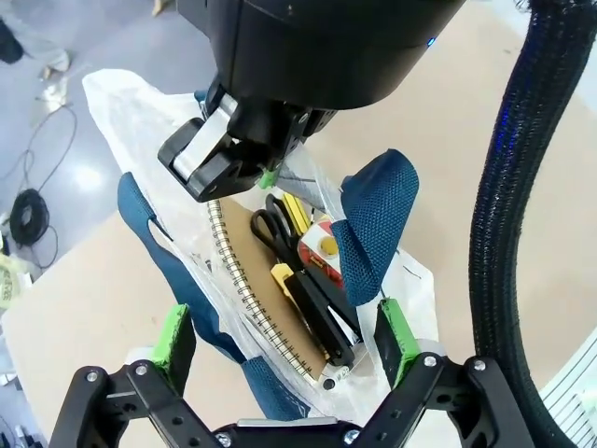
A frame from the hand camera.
the spot at pixel <203, 356> depth - 42 cm
the spot at pixel <426, 197> depth - 44 cm
the spot at pixel <571, 378> depth - 35 cm
the spot at pixel <22, 98> depth - 191 cm
the spot at pixel <402, 117> depth - 47 cm
the spot at pixel <132, 53> depth - 179 cm
estimated 3D distance, the spot at pixel <237, 51> to the spot at pixel <426, 197> - 41 cm
estimated depth of the spot at pixel <237, 51> - 8 cm
